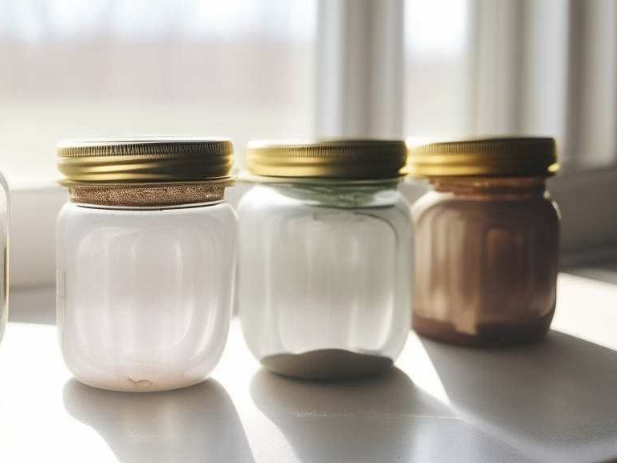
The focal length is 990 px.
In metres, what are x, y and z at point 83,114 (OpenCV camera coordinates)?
(-0.22, -0.12, 0.96)

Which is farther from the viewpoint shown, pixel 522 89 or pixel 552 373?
pixel 522 89

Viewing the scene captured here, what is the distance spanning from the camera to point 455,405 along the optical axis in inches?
24.6

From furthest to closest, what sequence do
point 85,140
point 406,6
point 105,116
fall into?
point 406,6, point 105,116, point 85,140

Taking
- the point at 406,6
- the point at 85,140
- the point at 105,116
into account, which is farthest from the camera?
the point at 406,6

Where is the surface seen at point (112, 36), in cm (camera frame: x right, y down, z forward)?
(-19, -19, 97)

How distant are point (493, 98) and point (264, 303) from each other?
799 mm

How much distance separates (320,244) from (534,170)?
0.67 ft

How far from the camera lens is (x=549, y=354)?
78cm

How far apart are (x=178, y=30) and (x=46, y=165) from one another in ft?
0.66

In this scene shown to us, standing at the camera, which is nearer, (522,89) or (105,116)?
(105,116)

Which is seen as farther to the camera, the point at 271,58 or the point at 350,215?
the point at 271,58

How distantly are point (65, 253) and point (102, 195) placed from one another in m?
0.05

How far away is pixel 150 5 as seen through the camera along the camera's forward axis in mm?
991

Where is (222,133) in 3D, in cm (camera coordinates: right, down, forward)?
(-9, -11, 107)

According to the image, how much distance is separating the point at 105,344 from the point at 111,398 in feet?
0.12

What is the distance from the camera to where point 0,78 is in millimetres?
900

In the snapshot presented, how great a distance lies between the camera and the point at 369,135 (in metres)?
1.15

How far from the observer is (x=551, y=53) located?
137 cm

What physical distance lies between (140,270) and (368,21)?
640 mm

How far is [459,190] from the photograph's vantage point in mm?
774

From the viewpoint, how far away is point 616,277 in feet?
3.89

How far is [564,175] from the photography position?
52.7 inches
